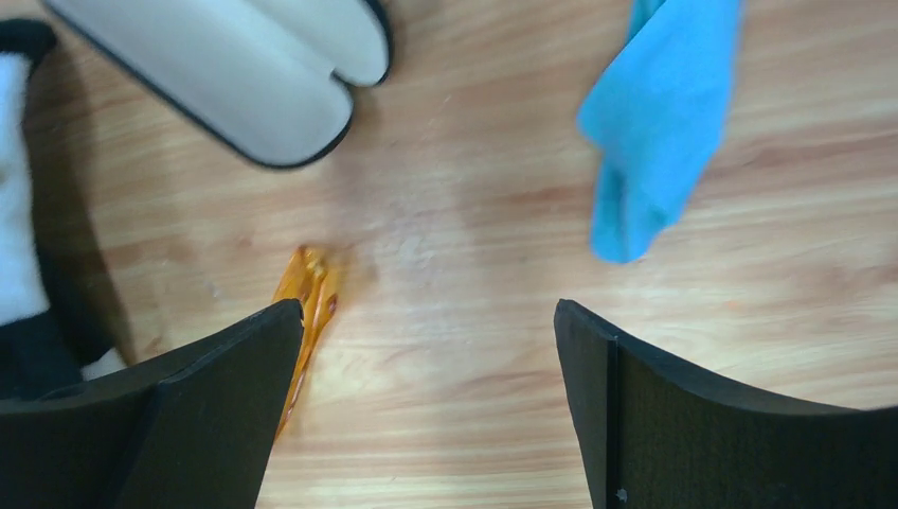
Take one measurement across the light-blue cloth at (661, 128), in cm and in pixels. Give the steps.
Actual span: about 5.7 cm
Edge pixels: (578, 112), (722, 140)
Span in pixels = sqrt((722 - 578)^2 + (140 - 112)^2) = 147 px
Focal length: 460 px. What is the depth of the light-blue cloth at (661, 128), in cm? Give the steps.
Distance = focal length * actual span / span in pixels = 460 * 5.7 / 147 = 17.8 cm
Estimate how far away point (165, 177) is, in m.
0.266
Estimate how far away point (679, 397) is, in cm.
7.3
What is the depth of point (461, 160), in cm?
22.0
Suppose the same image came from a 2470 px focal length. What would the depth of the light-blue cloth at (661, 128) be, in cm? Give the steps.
Distance = focal length * actual span / span in pixels = 2470 * 5.7 / 147 = 95.8 cm
